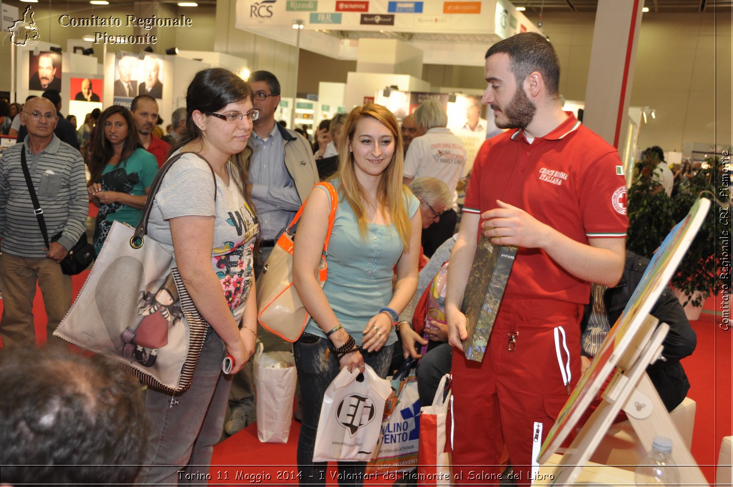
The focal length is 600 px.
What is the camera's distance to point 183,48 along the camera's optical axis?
19.6 meters

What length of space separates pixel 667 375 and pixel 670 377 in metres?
0.01

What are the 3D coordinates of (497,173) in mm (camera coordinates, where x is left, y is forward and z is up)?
(-403, 1853, 215)

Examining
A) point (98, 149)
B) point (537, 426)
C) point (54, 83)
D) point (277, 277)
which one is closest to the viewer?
point (537, 426)

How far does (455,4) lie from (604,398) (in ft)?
29.0

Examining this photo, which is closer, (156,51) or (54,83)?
(54,83)

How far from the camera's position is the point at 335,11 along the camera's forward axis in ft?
31.3

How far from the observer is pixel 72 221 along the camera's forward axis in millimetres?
3557

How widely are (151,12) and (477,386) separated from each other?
640 inches

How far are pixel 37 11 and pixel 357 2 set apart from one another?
525cm

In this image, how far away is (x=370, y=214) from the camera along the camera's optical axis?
2197 mm

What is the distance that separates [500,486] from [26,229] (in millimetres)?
2915

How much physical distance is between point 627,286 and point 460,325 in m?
1.06

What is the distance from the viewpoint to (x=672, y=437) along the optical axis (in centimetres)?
111

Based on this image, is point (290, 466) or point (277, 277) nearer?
point (277, 277)

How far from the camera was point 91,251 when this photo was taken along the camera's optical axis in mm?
3625

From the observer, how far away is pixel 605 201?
63.4 inches

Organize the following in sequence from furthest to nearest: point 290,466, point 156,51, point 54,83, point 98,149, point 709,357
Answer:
point 156,51, point 54,83, point 709,357, point 98,149, point 290,466

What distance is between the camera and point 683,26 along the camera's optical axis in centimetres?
1702

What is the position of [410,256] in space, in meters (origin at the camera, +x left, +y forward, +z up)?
(-0.17, 2.32, -0.05)

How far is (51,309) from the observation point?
3670 mm

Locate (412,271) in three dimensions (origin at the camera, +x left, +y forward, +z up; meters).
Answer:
(-0.18, 2.35, -0.11)

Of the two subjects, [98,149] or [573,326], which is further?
[98,149]
